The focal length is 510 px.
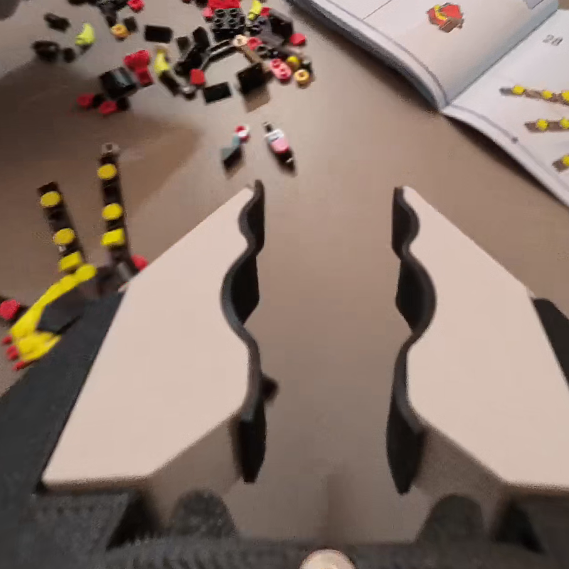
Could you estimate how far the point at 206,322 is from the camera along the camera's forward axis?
0.292 feet

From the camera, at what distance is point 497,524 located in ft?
0.220

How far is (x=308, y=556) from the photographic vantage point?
55 millimetres

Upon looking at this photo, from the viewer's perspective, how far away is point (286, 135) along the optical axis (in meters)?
0.262

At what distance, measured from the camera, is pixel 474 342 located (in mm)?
81

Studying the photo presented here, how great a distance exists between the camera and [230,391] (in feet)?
0.253
